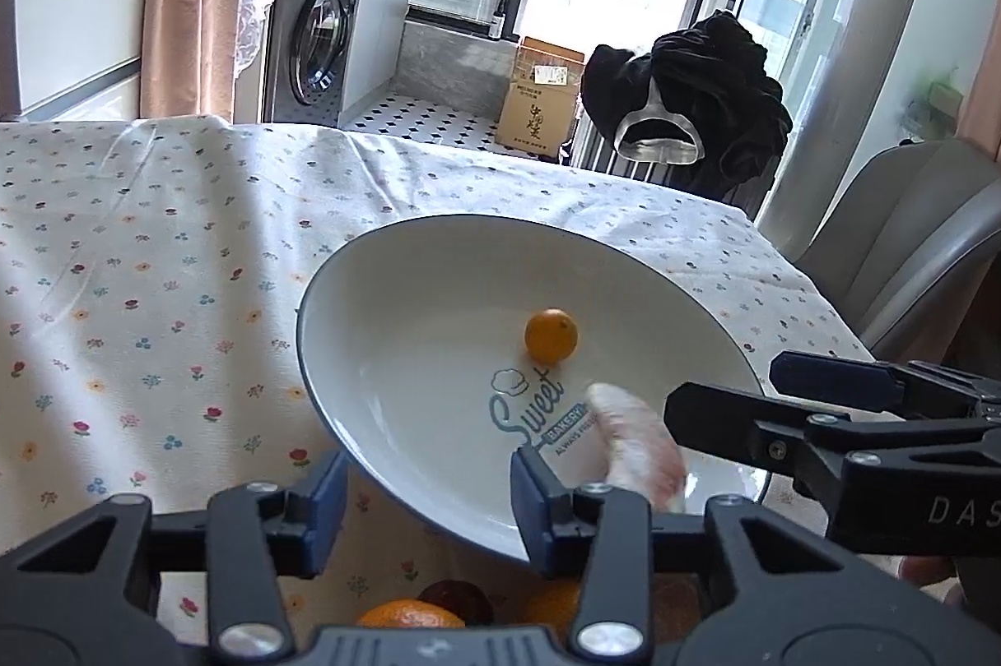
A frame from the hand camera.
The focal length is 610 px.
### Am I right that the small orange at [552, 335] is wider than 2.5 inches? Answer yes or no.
no

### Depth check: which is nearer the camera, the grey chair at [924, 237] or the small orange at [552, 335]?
the small orange

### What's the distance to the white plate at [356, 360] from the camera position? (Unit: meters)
0.246 meters

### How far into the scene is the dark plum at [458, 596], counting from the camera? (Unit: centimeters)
17.5 centimeters

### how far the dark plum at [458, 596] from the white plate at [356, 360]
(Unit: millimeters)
106 millimeters

